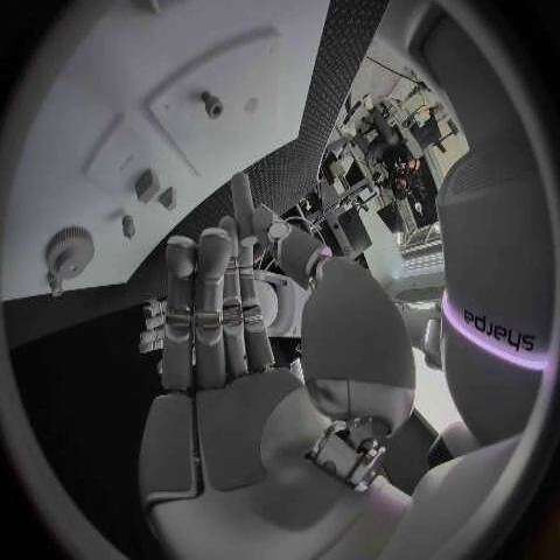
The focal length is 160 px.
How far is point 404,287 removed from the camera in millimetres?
2723

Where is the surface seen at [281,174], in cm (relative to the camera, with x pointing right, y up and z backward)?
(1.0, 18.6, -32.2)

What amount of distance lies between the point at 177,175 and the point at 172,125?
0.195ft

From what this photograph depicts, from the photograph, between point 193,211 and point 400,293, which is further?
point 400,293

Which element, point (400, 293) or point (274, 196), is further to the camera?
point (400, 293)

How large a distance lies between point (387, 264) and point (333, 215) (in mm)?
2774

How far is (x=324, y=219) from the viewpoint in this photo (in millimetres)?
1158

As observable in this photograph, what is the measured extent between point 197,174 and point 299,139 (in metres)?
0.182

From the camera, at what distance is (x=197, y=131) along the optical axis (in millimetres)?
115

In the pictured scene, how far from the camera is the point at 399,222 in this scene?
88.96 inches

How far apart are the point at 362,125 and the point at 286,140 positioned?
255.3cm

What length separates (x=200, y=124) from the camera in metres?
0.109

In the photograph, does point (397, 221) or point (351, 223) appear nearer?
point (351, 223)

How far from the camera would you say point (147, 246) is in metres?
0.205

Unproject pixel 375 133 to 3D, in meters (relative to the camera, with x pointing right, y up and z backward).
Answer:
(1.438, 1.704, -1.665)

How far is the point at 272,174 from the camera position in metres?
0.299

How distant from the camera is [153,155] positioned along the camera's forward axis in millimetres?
102

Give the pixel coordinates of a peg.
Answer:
(212, 104)

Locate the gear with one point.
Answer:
[70,249]
